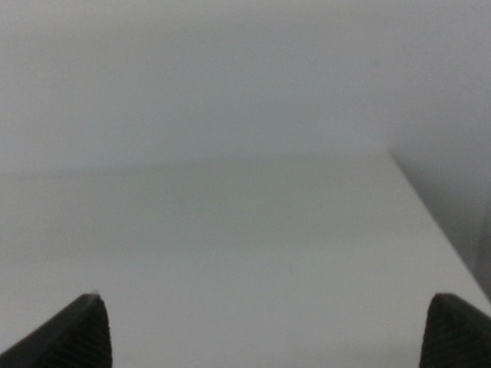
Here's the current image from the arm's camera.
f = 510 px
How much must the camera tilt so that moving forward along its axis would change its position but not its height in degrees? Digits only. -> 26
